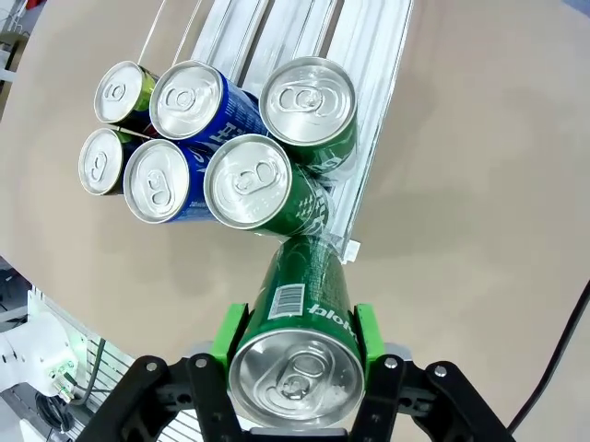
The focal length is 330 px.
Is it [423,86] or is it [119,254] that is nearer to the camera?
[423,86]

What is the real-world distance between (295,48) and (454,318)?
31.2 centimetres

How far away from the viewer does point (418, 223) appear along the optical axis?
0.963 feet

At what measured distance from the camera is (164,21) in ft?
1.127

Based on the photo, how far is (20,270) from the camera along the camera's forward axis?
435 mm

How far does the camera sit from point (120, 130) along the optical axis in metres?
0.228

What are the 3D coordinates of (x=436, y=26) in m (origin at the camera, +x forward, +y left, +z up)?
(0.274, -0.146, 0.208)

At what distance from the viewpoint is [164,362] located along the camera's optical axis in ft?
0.331

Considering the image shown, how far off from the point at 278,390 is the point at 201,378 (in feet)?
0.099

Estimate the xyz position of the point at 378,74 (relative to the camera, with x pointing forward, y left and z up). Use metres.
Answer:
(0.289, -0.081, 0.149)

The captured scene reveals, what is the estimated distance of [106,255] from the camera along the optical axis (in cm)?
37.9

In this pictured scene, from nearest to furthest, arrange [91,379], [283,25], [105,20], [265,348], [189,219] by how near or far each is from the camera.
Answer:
[265,348], [189,219], [283,25], [105,20], [91,379]

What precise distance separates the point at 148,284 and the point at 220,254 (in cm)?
10.6

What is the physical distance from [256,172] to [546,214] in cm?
28.3

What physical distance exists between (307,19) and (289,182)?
0.762ft

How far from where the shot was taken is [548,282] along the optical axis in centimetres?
26.5

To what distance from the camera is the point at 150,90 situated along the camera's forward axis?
22.1cm

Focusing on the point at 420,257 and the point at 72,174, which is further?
the point at 72,174

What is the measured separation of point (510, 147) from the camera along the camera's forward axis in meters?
0.267

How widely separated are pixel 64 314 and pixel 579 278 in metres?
0.864

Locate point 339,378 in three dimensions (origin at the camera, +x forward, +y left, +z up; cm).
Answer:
(10.8, -1.6, -5.2)

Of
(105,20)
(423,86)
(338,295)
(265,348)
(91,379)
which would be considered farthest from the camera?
(91,379)

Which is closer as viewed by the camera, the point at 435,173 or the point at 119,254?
the point at 435,173
